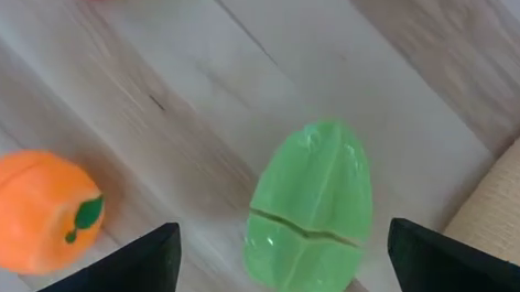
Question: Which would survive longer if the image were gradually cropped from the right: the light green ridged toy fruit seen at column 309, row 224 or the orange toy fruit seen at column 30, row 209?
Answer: the orange toy fruit

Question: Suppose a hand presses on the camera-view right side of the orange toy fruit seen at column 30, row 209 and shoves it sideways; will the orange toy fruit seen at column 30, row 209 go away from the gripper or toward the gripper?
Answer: away from the gripper

